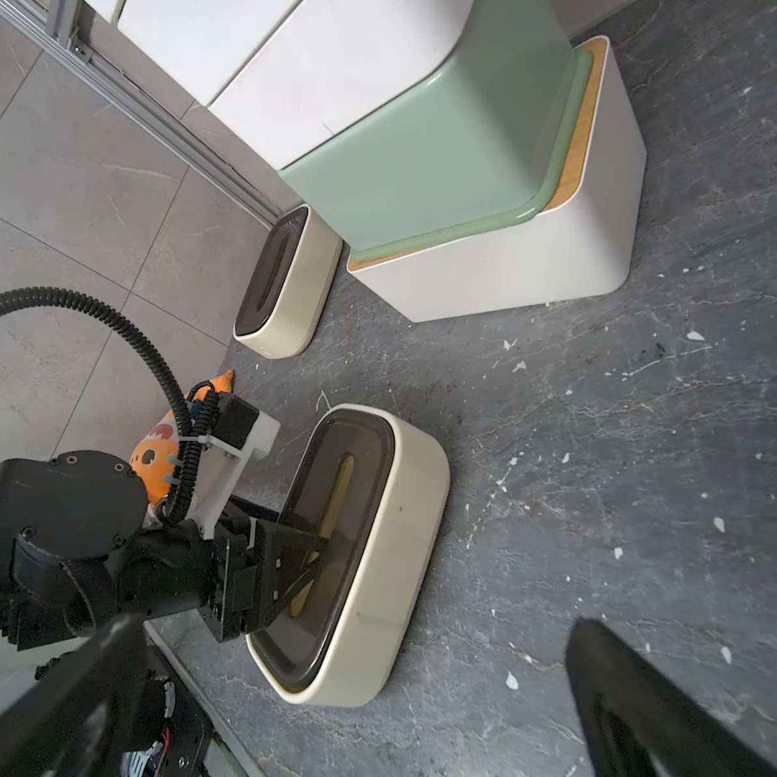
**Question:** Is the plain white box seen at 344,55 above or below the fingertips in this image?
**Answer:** In the image, the plain white box seen at 344,55 is above the fingertips.

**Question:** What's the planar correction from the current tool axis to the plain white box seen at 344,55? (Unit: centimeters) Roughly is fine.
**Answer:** Move the gripper 1 cm to the left and 13 cm up.

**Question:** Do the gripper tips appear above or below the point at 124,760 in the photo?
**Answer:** The gripper tips appear above the point at 124,760 in the photo.

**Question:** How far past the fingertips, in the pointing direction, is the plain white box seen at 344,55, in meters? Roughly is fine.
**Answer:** Approx. 0.20 m.

